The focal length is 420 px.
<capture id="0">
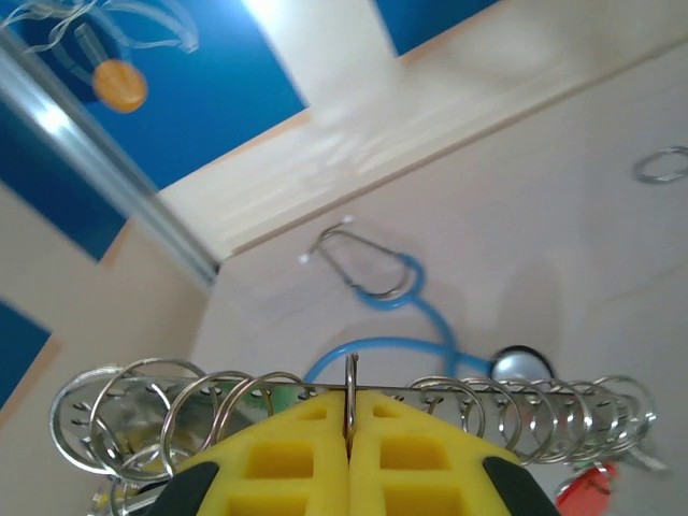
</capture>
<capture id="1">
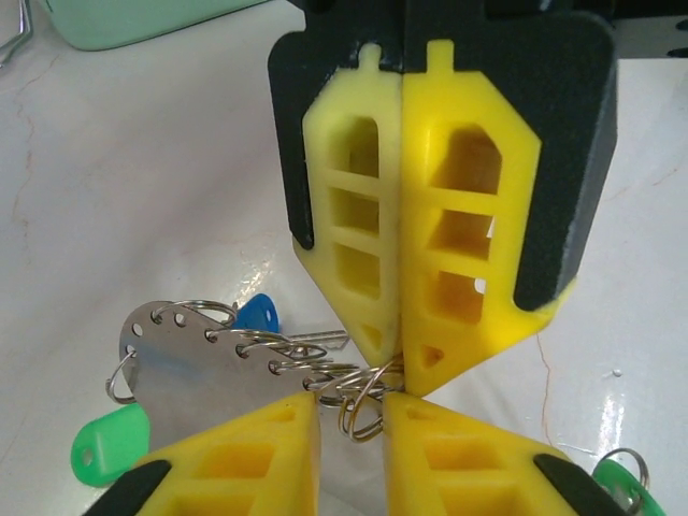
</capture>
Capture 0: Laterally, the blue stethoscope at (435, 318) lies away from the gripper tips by seven centimetres to the right.
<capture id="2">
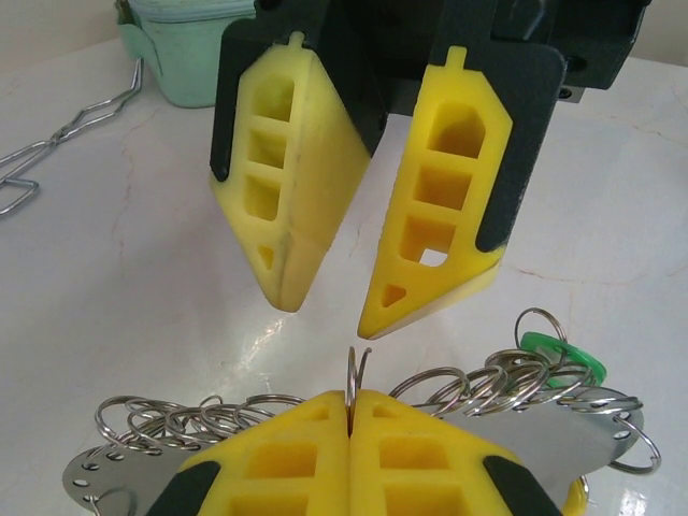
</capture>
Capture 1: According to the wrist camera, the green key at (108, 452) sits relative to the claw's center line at five centimetres down.
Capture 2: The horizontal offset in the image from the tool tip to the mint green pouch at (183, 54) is fifteen centimetres to the left.
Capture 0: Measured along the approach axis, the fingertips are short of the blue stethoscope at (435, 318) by twenty-three centimetres.
